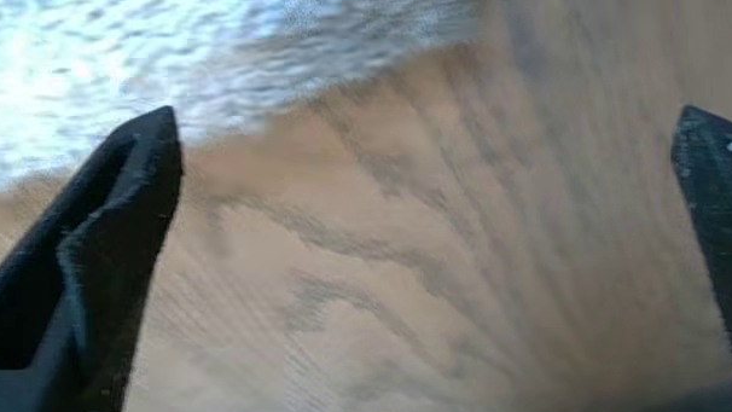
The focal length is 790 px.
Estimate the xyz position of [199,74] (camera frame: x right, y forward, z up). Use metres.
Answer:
(-0.037, 0.174, 0.029)

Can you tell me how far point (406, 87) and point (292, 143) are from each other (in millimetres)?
39

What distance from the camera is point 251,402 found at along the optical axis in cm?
41.6

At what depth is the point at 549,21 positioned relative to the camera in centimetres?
19.8

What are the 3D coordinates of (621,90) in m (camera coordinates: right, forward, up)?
(0.073, 0.224, 0.033)

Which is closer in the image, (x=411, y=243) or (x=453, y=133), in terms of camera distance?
(x=453, y=133)

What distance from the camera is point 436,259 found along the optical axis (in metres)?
0.302

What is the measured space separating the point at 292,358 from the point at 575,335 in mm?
135

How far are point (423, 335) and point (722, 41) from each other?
0.195 meters

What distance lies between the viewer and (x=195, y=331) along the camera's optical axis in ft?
1.110

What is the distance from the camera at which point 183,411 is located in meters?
0.418

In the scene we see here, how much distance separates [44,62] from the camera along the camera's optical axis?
0.164 meters

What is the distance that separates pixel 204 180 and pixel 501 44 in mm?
100

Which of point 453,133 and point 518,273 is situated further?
point 518,273

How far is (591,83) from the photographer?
221 millimetres

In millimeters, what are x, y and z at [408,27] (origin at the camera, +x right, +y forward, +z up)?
(11, 194, 45)

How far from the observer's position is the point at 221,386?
39.3 cm

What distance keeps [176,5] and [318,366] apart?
10.00 inches

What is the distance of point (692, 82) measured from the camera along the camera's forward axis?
22.4 centimetres

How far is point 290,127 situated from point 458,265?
110mm
